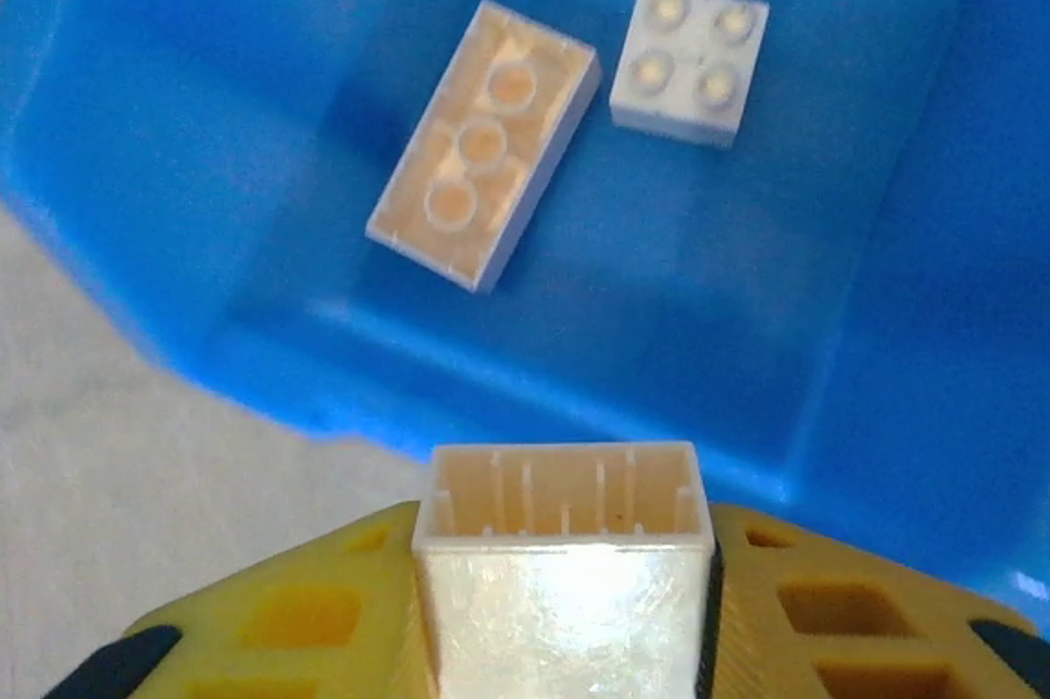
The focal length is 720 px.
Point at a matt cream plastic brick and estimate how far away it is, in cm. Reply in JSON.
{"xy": [520, 81], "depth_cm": 17.4}
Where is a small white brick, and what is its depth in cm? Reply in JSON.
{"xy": [691, 43], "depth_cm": 17.0}
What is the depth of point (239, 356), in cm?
14.7
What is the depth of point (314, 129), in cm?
16.1
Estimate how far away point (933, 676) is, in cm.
5.6
